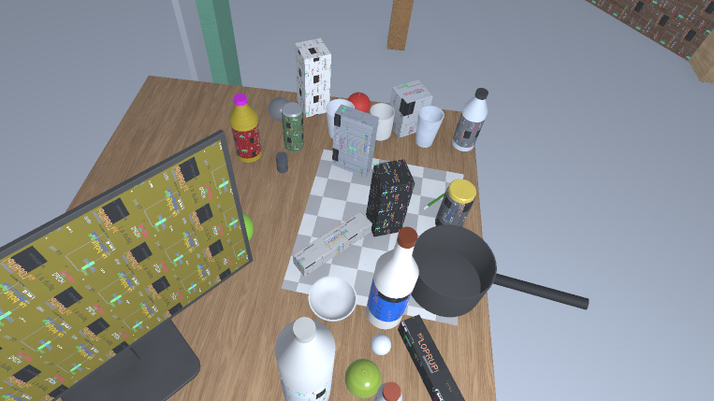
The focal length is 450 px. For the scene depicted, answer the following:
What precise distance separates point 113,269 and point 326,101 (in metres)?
0.787

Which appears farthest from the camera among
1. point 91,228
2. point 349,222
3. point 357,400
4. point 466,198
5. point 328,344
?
point 349,222

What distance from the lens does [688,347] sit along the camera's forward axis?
172.5cm

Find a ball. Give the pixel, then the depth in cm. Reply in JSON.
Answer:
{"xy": [277, 107], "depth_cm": 120.4}

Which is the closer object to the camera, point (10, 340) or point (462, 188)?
point (10, 340)

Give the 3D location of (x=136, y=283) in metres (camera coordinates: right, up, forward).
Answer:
(-0.332, -0.125, 0.664)

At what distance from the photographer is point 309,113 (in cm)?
126.4

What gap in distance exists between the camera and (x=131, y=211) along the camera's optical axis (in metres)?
0.564

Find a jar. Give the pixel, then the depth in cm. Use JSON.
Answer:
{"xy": [456, 203], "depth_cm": 97.4}

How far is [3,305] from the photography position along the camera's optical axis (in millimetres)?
512

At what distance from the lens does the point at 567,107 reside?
8.168 feet

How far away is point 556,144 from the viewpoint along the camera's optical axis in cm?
231.0

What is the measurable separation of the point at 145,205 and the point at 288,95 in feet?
2.673

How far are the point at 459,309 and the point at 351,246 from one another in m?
0.272

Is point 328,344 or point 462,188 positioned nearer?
point 328,344

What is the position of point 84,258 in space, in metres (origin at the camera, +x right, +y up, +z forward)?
(-0.346, -0.074, 0.557)

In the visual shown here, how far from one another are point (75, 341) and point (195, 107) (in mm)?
778

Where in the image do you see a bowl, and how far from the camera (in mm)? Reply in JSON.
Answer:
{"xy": [332, 298], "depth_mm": 949}

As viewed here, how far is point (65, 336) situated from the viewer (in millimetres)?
625

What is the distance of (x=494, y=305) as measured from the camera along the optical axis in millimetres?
1761
